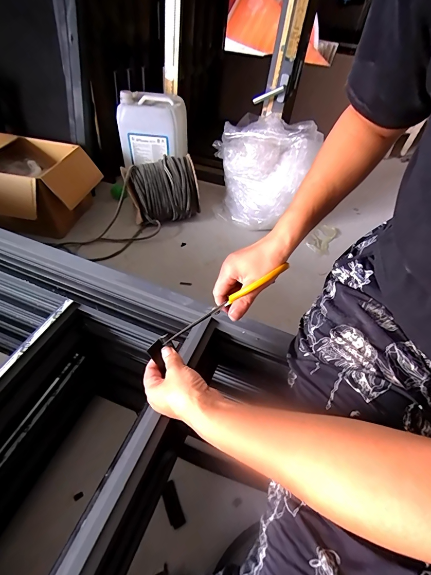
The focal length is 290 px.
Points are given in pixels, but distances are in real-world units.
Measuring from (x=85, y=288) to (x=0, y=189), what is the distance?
0.814m

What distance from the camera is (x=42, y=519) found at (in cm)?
61.6

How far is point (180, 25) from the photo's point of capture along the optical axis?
1241 mm

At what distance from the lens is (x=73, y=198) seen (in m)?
1.157

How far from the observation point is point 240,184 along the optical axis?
1226 mm

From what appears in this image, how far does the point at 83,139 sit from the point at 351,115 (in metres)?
1.263

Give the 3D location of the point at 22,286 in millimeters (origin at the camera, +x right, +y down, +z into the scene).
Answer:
(-434, -2, 658)

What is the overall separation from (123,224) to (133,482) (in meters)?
1.093

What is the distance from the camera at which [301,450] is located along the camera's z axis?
219 millimetres

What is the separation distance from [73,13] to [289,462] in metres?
1.484

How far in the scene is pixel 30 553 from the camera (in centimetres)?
58.8

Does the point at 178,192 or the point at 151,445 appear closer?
the point at 151,445

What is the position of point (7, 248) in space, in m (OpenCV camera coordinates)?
(-0.448, -0.085, 0.629)

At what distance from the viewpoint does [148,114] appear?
1249 millimetres

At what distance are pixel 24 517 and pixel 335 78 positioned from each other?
2.621 m

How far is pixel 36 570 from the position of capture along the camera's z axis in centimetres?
58.2

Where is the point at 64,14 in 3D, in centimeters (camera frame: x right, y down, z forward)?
(-53.3, -96.3, 103.1)

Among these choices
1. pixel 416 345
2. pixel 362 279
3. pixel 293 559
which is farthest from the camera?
pixel 362 279

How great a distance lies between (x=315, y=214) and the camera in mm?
401

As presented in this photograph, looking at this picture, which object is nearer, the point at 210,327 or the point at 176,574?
the point at 210,327

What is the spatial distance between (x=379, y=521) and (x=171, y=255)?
1.120m

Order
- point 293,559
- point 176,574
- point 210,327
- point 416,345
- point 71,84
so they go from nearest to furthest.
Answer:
point 293,559, point 416,345, point 210,327, point 176,574, point 71,84

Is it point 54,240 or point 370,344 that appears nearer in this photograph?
point 370,344
